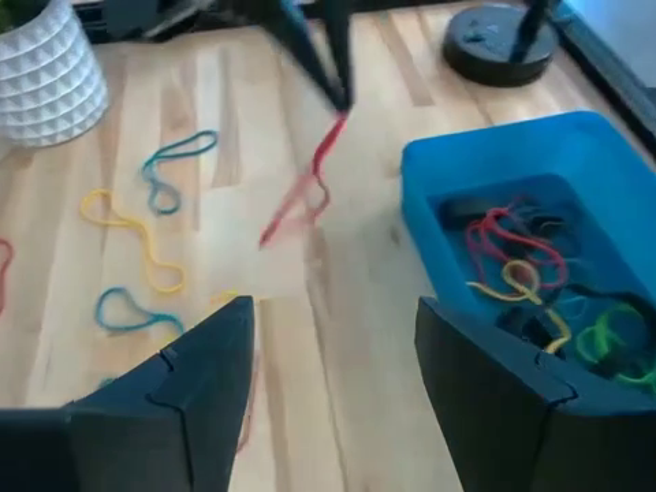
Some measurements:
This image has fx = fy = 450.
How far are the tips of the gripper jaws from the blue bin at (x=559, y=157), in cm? 39.8 cm
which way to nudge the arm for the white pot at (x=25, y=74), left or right left
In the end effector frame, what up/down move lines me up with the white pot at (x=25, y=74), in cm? 5.9 cm up
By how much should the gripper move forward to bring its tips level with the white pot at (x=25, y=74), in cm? 34.3 cm
